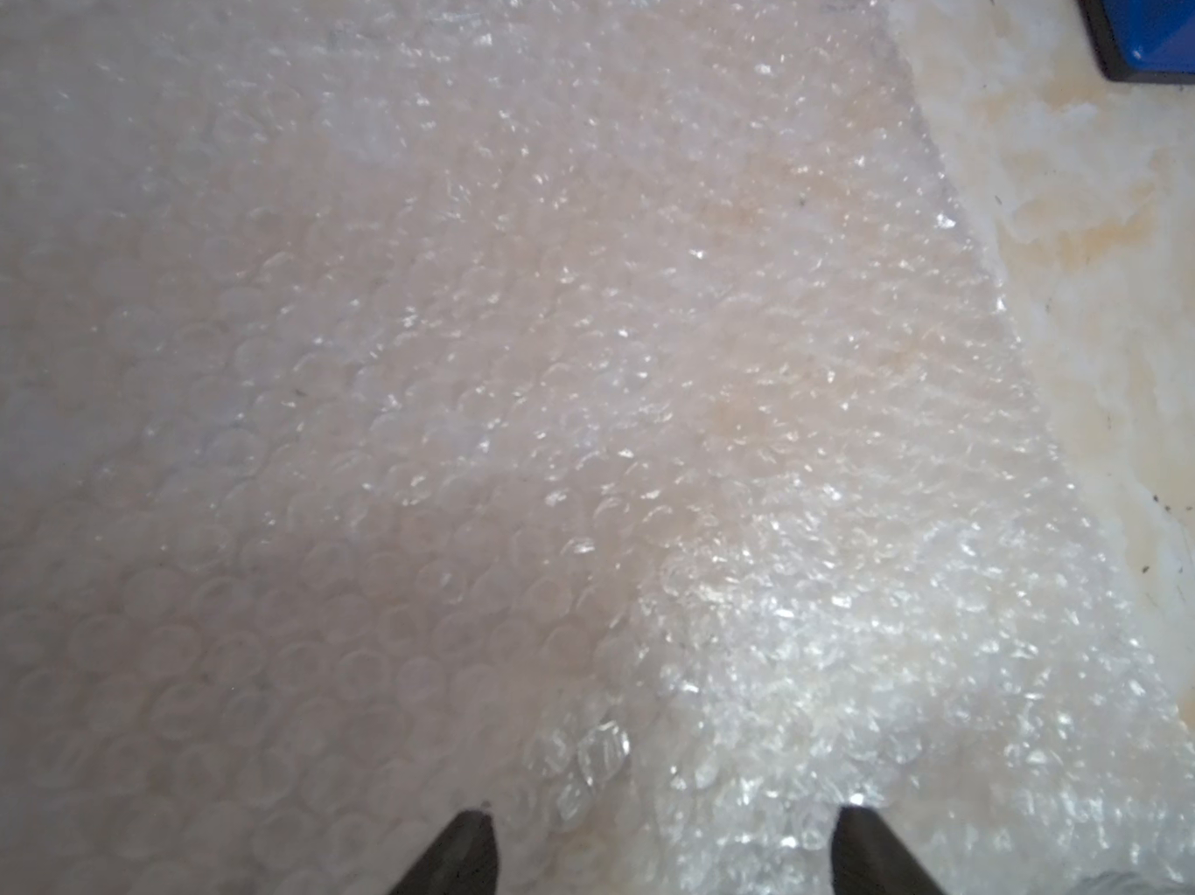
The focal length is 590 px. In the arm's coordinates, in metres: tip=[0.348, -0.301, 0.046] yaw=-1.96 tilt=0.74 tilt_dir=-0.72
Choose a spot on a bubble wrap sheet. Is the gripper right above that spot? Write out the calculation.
Bubble wrap sheet: at (428, 413)
Where the gripper would land: (617, 796)
Error right in the picture ~ -0.042 m
Error up in the picture ~ 0.074 m
Picture right, in the arm's axes = (cos(yaw), sin(yaw)) = (cos(-1.96), sin(-1.96)) = (-0.379, -0.925)
Picture up, in the arm's axes = (-sin(yaw), cos(yaw)) = (0.925, -0.379)
Move = error right * picture right + error up * picture up = -0.042 * (-0.379, -0.925) + 0.074 * (0.925, -0.379) = (0.084, 0.011) m
New position = tip + move = (0.348, -0.301) + (0.084, 0.011) = (0.432, -0.290) m
Length of the move = sqrt(0.084**2 + 0.011**2) = 0.085 m
Lined up (within 0.02 m)? 0.085 >= 0.02, so no
